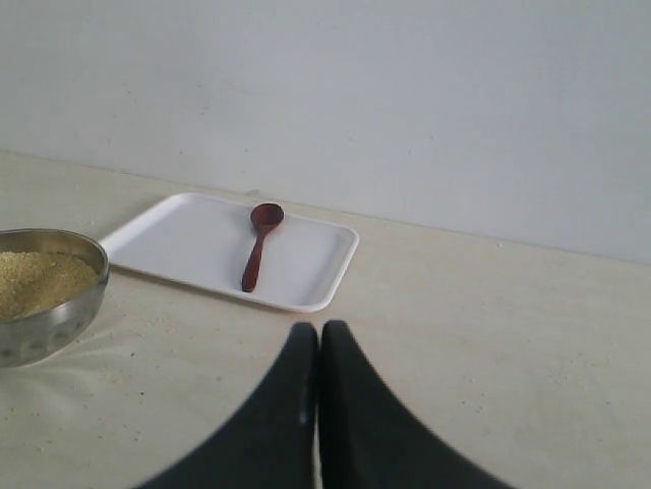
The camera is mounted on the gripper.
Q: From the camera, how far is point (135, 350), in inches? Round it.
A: 17 in
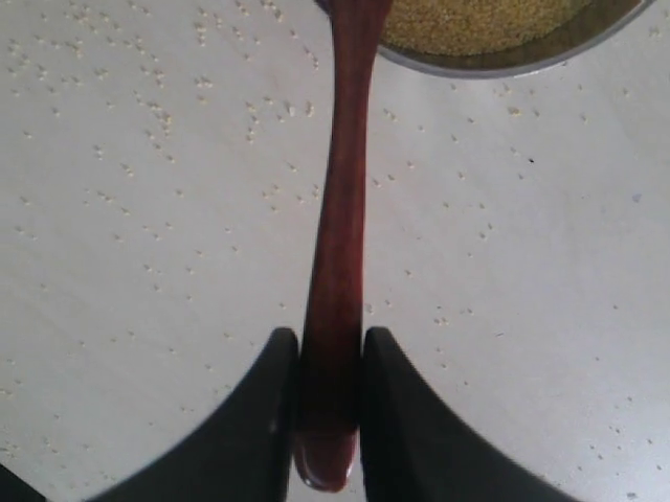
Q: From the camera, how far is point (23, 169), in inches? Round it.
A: 9 in
